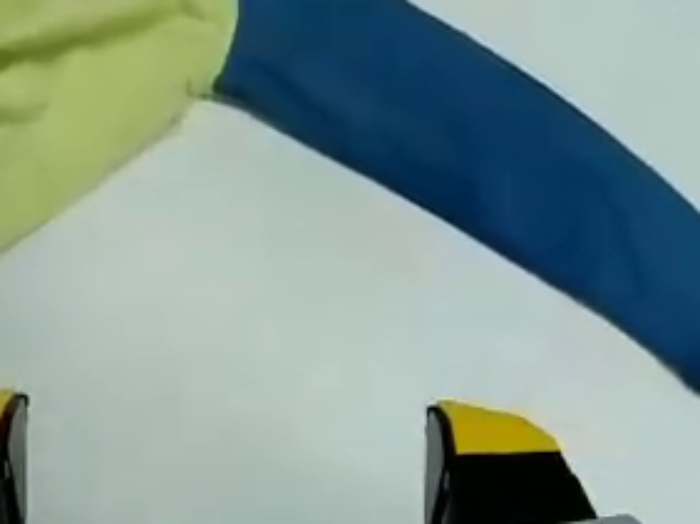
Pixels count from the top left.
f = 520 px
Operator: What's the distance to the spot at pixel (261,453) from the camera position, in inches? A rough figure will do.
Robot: around 7 inches
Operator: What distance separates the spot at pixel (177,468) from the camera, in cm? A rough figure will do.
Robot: around 17 centimetres
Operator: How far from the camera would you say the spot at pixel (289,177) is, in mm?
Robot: around 239 millimetres
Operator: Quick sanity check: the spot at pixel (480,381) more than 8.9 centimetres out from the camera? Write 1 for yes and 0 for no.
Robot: 1
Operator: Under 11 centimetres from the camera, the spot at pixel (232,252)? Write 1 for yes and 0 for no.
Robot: 0
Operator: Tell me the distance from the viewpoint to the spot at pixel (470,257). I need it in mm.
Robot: around 225 millimetres
